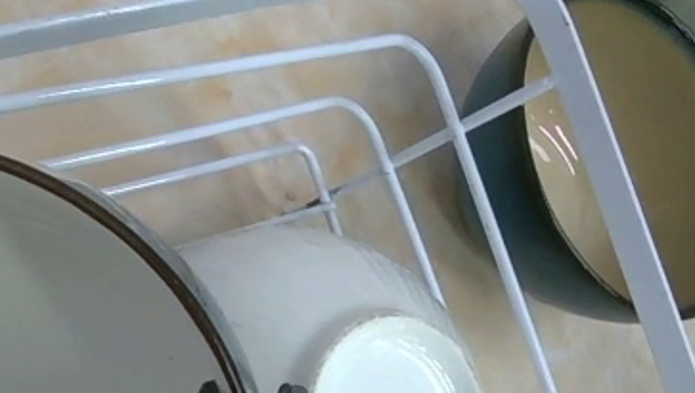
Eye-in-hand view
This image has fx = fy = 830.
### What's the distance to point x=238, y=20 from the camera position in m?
0.307

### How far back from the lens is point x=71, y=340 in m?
0.151

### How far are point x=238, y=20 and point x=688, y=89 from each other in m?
0.178

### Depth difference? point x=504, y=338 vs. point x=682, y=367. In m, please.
0.128

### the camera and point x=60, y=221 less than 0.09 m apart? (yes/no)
No

